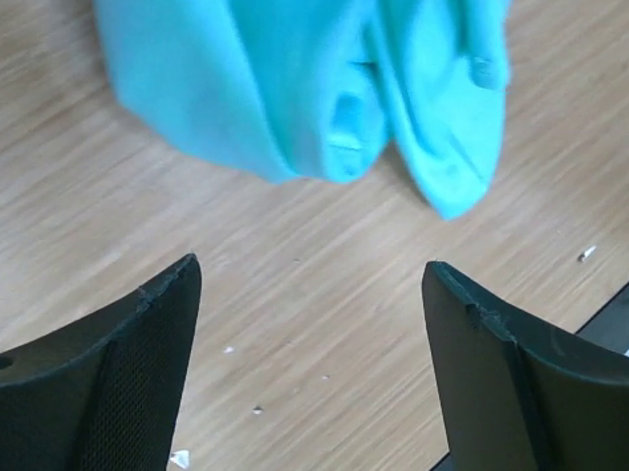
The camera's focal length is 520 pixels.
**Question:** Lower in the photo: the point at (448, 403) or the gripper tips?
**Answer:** The point at (448, 403)

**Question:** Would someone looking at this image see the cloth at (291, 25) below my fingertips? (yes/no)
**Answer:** No

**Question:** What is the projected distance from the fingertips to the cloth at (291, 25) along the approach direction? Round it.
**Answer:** About 3 in

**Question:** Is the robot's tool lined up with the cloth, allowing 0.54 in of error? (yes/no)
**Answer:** No

